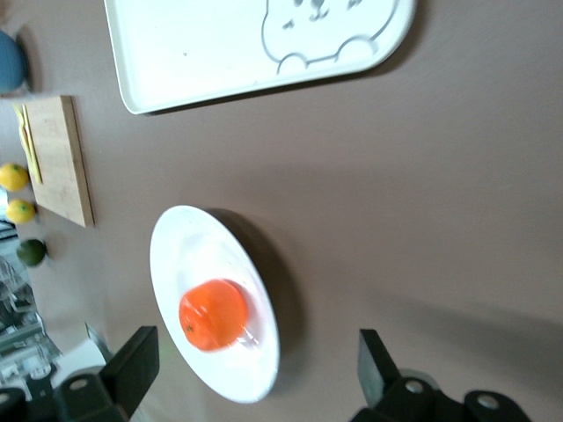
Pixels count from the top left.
Can the hand, opened 0.1 m, get around the orange at column 214, row 312?
Options: Yes | No
Yes
camera to the plate at column 194, row 250 distance pls
Options: 0.236 m | 0.399 m
0.399 m
distance camera the cutting board at column 62, row 193
Options: 0.687 m | 0.316 m
0.687 m
Guess how far the orange at column 214, row 312 is from the lens.
Options: 0.330 m | 0.775 m | 0.215 m | 0.506 m
0.330 m
